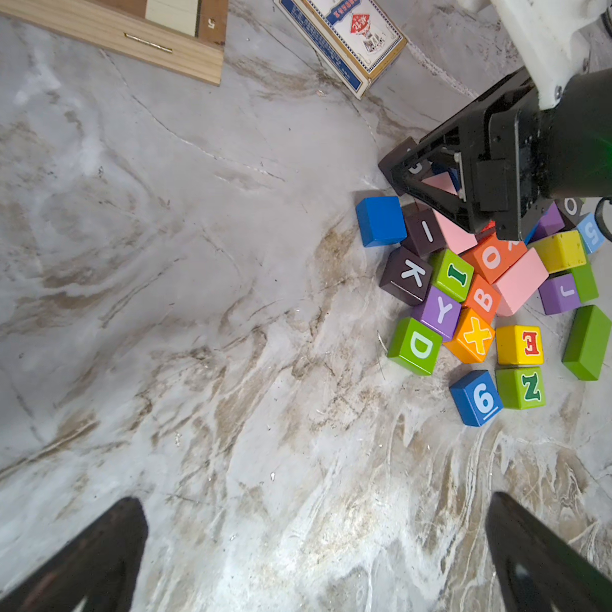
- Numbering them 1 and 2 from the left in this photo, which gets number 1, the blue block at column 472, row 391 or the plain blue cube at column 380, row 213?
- the plain blue cube
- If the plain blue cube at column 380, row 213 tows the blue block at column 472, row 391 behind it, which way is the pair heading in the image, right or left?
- left
